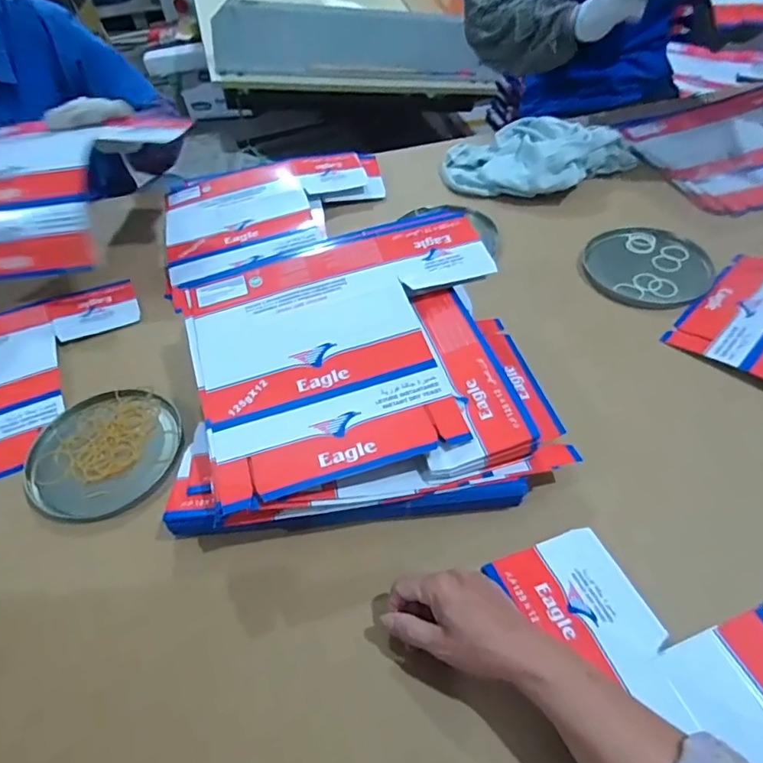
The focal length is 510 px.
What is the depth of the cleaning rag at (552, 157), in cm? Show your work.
Edge pixels: (440, 175), (629, 146)
True span ~ 32.6 cm
Span in the image = sqrt((629 - 440)**2 + (175 - 146)**2) = 191 px
Distance from the camera = focal length * true span / span in the image = 510 * 32.6 / 191 = 87.0 cm
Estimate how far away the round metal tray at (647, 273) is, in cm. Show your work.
Edge pixels: (580, 259), (715, 276)
True span ~ 19.5 cm
Span in the image = sqrt((715 - 580)**2 + (276 - 259)**2) = 136 px
Distance from the camera = focal length * true span / span in the image = 510 * 19.5 / 136 = 73.1 cm
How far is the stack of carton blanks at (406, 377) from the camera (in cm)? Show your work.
Edge pixels: (164, 519), (541, 390)
True span ~ 44.8 cm
Span in the image = sqrt((541 - 164)**2 + (519 - 390)**2) = 398 px
Distance from the camera = focal length * true span / span in the image = 510 * 44.8 / 398 = 57.4 cm
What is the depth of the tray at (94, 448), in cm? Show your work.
Edge pixels: (28, 456), (178, 456)
True span ~ 17.2 cm
Span in the image = 178 - 28 = 150 px
Distance from the camera = focal length * true span / span in the image = 510 * 17.2 / 150 = 58.5 cm
